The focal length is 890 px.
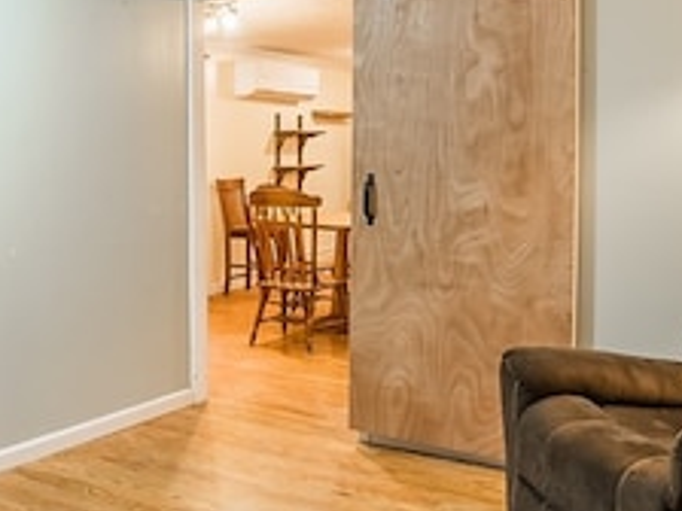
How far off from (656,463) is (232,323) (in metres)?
4.62

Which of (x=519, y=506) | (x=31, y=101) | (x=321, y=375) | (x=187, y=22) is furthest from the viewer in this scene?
(x=321, y=375)

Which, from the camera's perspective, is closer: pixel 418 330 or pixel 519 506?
pixel 519 506

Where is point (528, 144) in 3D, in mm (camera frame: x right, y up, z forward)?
(686, 441, 3599)

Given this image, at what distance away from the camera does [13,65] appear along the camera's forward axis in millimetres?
3336

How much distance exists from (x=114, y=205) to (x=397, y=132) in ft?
4.26

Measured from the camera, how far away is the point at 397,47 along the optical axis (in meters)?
3.79

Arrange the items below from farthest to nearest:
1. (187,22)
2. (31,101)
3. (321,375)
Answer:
1. (321,375)
2. (187,22)
3. (31,101)

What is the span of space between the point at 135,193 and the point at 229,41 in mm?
3758

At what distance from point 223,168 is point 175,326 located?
386 centimetres

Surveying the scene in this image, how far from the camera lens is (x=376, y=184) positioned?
3.89 metres

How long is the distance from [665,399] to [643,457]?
1.93ft

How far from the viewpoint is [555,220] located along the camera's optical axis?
360 centimetres

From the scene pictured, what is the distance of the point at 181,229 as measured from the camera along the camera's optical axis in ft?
14.4

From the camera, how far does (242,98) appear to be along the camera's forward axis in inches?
319

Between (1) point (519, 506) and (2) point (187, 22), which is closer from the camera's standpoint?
(1) point (519, 506)

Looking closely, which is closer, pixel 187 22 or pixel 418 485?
pixel 418 485

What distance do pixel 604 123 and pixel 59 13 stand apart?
7.25 ft

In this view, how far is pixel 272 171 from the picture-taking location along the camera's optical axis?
880 cm

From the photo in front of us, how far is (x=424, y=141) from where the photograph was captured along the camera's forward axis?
12.4 feet

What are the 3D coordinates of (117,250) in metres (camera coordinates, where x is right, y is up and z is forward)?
(-1.04, 0.02, 3.98)

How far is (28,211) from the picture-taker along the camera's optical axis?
11.4ft

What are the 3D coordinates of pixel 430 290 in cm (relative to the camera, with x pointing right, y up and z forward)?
(34, -13, 383)
